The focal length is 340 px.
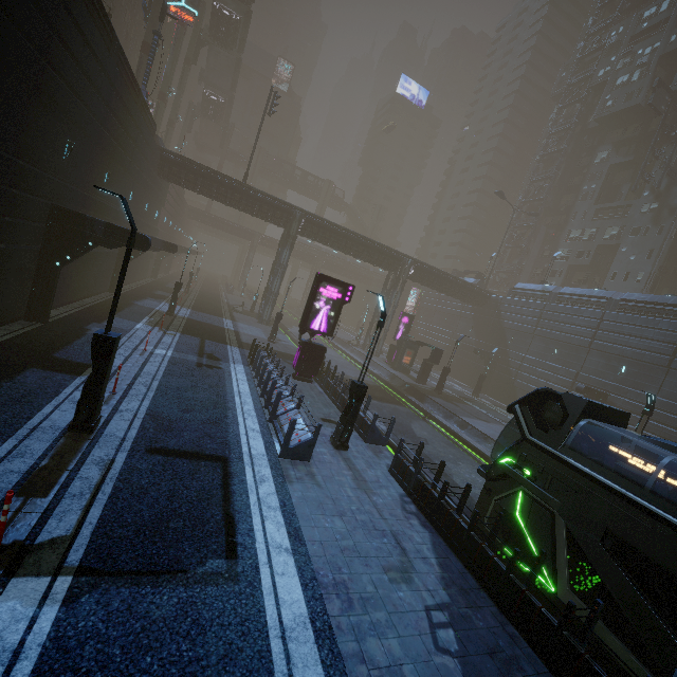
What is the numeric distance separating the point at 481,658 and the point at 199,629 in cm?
481

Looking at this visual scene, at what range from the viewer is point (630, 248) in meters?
43.6

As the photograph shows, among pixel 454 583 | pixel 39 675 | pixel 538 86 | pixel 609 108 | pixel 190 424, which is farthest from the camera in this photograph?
pixel 538 86

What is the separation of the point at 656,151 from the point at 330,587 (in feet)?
202

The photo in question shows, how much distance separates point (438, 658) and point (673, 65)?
70.6 metres

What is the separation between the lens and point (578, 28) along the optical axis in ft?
241

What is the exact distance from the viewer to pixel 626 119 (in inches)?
1880

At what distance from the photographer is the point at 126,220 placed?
80.4 feet

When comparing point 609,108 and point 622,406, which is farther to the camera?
point 609,108

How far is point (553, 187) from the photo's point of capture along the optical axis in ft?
180

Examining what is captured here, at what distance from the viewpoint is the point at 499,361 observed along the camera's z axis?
39.8m

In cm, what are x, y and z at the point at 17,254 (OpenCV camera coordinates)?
(-1159, -304, 1222)

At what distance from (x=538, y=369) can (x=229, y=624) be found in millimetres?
37591

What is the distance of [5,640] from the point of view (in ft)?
13.1

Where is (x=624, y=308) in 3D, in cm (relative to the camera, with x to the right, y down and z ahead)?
(2541, -268, 3006)

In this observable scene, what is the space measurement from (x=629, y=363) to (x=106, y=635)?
36.4 metres

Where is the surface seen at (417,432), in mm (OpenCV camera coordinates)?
(4871, 5786, 20922)

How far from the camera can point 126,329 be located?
17.6 meters

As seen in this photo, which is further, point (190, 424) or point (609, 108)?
point (609, 108)

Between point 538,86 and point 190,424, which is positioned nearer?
point 190,424

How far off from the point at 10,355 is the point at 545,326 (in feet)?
134

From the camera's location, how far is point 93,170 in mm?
17094

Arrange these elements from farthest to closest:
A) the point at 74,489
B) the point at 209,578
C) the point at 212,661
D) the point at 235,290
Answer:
the point at 235,290 > the point at 74,489 > the point at 209,578 > the point at 212,661
